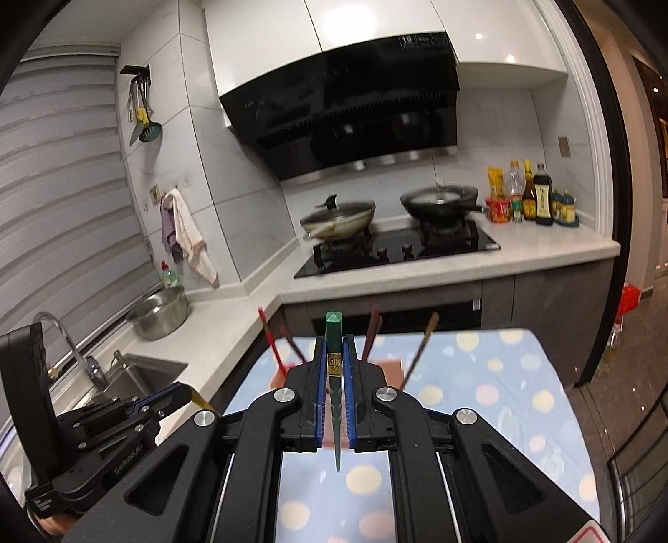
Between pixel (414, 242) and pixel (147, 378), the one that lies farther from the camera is pixel (414, 242).
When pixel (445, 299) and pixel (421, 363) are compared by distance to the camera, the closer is pixel (421, 363).
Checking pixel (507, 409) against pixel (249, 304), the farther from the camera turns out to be pixel (249, 304).
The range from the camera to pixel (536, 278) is 661 mm.
